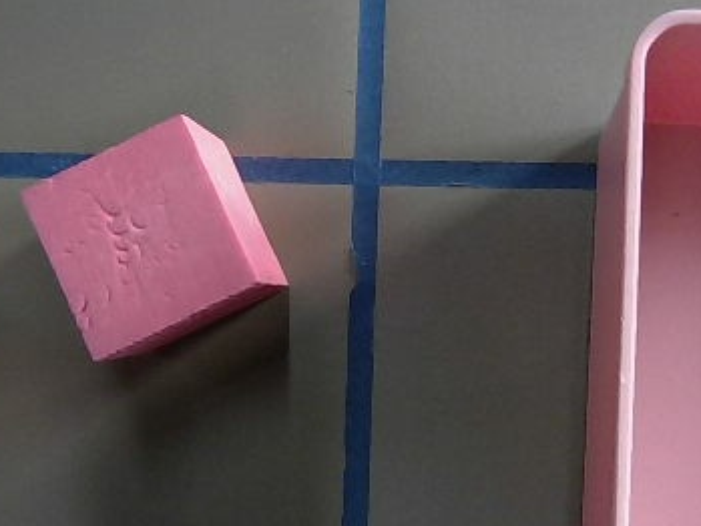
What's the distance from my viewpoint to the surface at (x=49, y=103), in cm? 37.1
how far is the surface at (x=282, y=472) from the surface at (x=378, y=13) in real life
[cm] 18.1
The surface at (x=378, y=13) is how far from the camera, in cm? 35.9
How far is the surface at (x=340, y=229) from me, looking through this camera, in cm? 35.7
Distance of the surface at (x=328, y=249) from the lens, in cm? 35.7
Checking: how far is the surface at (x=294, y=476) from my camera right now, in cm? 35.5
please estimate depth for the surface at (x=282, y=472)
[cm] 35.6
